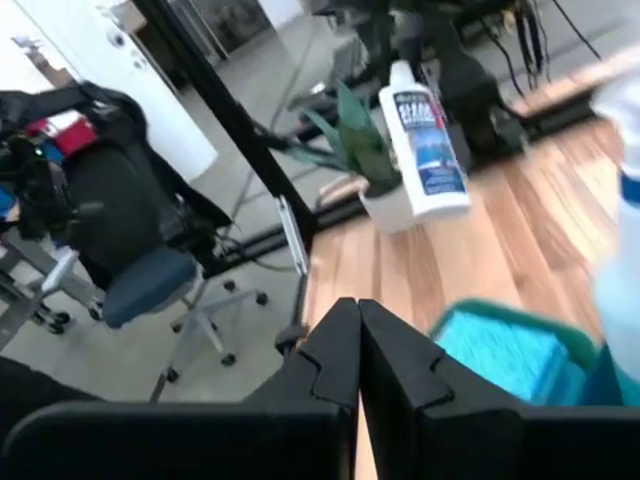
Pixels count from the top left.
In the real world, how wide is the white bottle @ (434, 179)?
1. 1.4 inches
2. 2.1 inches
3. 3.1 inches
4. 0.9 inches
2
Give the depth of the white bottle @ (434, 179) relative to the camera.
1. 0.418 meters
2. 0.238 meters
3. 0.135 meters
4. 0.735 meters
1
